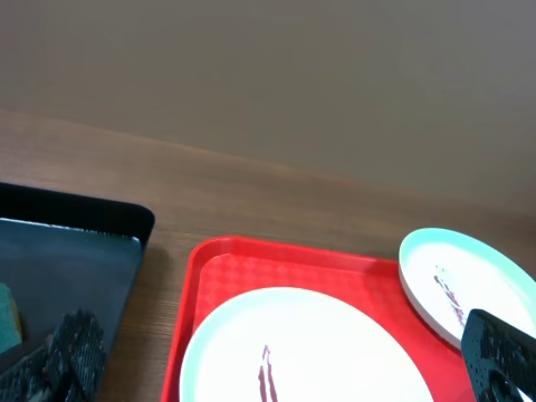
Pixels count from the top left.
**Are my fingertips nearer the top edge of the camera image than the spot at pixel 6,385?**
yes

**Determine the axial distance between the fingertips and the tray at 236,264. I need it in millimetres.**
~239 millimetres

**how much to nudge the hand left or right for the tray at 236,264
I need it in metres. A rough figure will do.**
left by 0.05 metres

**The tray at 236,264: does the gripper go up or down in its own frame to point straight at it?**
down

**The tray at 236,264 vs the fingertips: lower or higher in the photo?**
higher

